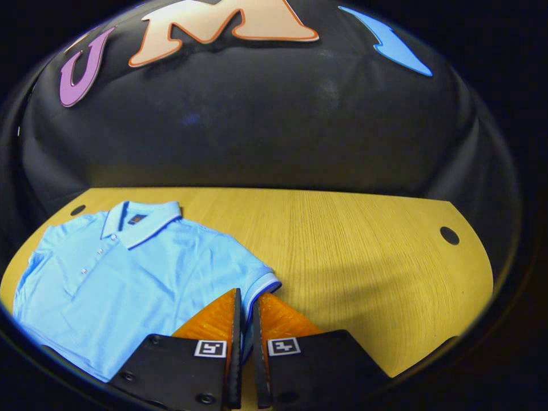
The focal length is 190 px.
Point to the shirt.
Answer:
[119,279]

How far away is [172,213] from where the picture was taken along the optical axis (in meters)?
0.257

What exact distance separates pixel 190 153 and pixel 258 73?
0.683ft

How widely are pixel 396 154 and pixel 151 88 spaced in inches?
19.48

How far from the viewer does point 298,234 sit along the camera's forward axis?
0.744ft

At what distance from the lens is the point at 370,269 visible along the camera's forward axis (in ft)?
0.566

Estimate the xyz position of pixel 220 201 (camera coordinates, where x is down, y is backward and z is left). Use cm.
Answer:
(-0.7, -29.4, 8.9)

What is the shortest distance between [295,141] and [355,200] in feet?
0.508

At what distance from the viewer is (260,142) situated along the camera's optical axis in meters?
0.295

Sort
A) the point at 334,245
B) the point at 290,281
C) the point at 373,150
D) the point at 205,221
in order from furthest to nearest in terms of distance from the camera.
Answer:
the point at 373,150, the point at 205,221, the point at 334,245, the point at 290,281

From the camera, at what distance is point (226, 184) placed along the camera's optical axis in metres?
0.348

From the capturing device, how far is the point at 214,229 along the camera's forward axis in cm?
23.4

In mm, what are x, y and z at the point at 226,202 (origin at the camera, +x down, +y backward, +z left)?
(-5, -292, 78)

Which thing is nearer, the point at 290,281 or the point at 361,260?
the point at 290,281

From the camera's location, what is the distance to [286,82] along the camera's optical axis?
9.01 inches

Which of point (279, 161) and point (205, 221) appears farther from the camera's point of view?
point (279, 161)

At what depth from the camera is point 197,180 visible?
0.341 metres

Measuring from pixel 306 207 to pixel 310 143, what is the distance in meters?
0.126
